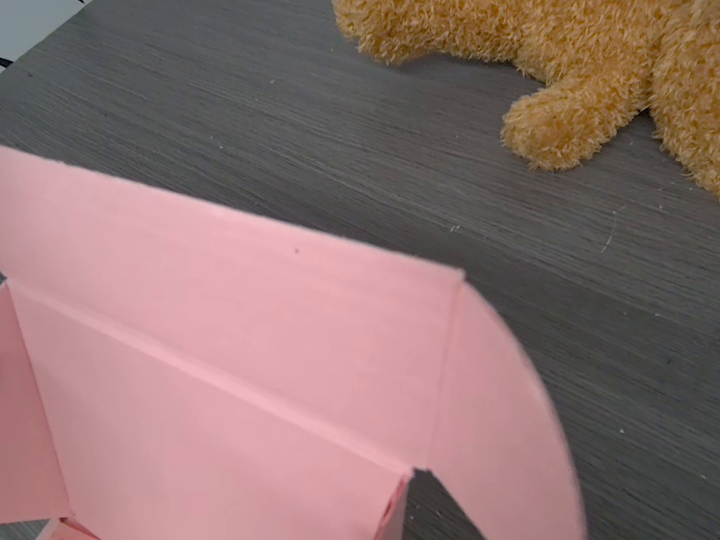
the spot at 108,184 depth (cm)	11.5
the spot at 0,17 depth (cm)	54.1
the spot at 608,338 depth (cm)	24.8
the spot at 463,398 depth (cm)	8.2
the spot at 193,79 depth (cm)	43.2
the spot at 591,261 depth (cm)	27.4
